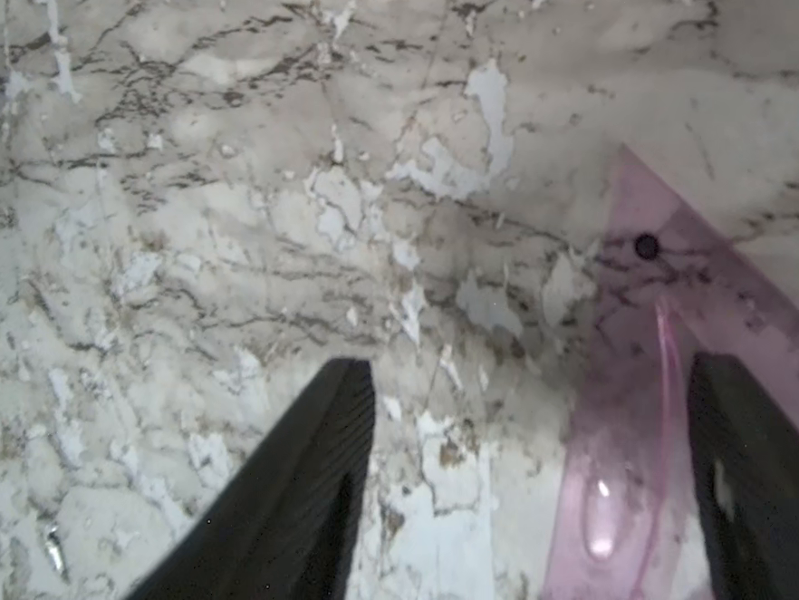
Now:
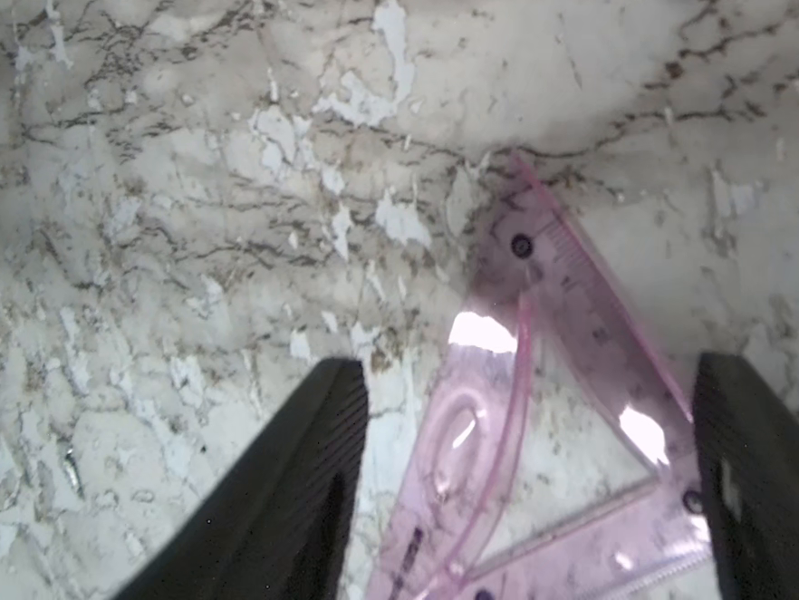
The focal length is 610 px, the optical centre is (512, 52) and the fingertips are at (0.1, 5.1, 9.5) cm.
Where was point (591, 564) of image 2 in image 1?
out of view
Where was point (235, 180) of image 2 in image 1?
[283, 245]
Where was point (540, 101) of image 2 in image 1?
[662, 191]
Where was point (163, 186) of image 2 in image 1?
[191, 244]
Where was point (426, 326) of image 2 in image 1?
[510, 421]
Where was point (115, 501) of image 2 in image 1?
[109, 587]
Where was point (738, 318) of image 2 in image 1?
out of view
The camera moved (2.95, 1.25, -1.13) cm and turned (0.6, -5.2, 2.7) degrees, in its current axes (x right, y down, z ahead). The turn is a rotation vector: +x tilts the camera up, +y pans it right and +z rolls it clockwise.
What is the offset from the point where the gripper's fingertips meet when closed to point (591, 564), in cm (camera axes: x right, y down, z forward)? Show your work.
Match in image 1: out of view, so can't triangulate
Depth ≈ 11.0 cm
Right of the camera ≈ 1.4 cm
Down from the camera ≈ 8.6 cm
Offset = (right, down, depth) − fingertips = (1.4, 8.6, 11.0) − (0.1, 5.1, 9.5) = (1.3, 3.5, 1.5) cm
Between the fingers? no
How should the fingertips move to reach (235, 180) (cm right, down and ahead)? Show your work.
Match in image 1: (283, 245)
Lens distortion: small
Without the rotation = (283, 245) rotated by (-0.6, 5.2, -2.7) degrees = (353, 255)
Parallax in x = 353 − 235 = 118 px
Pixels from centre = 353 − 512 = -159 px
Depth = (focal length × move right − pixels from centre × move ahead) ÷ parallax = (610 × 2.95 − (-159) × (-1.13)) ÷ 118 = (1799.5 − 179.67) ÷ 118 = 1619.83 ÷ 118 = 13.7 cm
Right of the camera ≈ -6.3 cm
Down from the camera ≈ 2.7 cm
Offset = (right, down, depth) − fingertips = (-6.3, 2.7, 13.7) − (0.1, 5.1, 9.5) = (-6.4, -2.4, 4.2) cm
Between the fingers? no
